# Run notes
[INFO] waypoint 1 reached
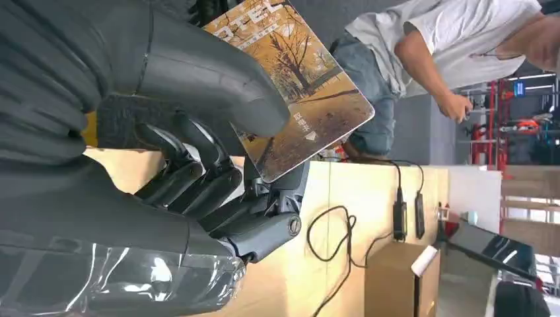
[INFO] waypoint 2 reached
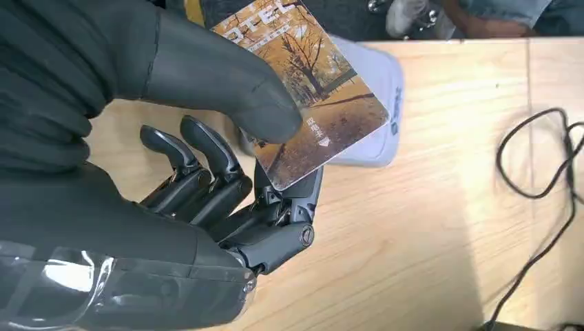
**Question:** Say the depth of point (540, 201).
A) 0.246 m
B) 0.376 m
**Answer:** B) 0.376 m

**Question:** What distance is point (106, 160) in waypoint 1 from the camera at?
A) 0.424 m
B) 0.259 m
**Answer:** B) 0.259 m

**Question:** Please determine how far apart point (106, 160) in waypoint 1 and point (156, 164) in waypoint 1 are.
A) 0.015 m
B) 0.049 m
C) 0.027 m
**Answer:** B) 0.049 m

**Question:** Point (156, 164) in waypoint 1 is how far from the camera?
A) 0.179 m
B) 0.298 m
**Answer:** B) 0.298 m

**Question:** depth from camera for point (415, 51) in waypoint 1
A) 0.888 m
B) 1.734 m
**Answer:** A) 0.888 m

